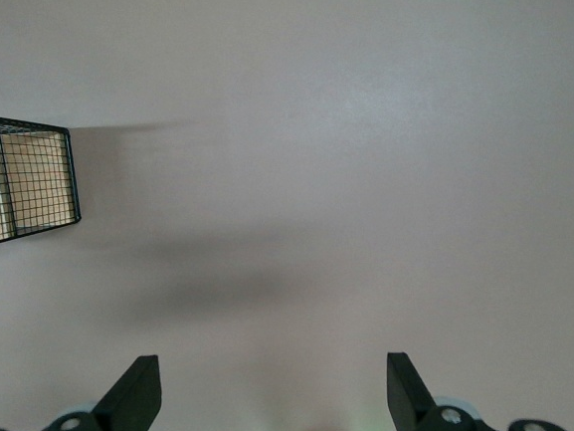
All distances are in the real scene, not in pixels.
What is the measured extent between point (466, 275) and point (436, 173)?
0.590 feet

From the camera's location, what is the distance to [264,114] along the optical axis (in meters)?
0.620

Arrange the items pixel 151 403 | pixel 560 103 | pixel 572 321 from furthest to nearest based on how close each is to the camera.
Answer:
pixel 572 321 → pixel 560 103 → pixel 151 403

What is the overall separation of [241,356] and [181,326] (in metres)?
0.118

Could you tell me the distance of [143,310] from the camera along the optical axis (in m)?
0.683

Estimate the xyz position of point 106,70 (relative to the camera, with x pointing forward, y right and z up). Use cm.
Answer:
(62.6, -28.9, 23.3)

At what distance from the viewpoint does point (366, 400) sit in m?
0.682

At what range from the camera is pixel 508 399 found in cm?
66.3

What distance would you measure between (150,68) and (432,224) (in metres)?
0.521

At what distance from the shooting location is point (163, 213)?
65.5 cm

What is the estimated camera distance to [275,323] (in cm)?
67.1

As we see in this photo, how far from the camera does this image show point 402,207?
24.64 inches

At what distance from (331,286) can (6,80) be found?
633 mm

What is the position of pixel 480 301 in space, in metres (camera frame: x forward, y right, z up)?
(0.641, 0.331, -0.146)

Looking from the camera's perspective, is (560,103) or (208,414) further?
(208,414)

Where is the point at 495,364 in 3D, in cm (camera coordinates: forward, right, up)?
(65.5, 36.6, -26.2)

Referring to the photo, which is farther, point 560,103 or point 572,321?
point 572,321

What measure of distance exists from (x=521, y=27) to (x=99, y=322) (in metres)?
0.848

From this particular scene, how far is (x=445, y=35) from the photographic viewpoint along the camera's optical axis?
0.583m

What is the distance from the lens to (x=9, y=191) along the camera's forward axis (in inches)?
20.53

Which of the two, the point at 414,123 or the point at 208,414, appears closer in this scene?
the point at 414,123

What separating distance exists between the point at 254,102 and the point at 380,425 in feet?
2.002

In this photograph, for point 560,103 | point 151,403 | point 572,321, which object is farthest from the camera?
point 572,321
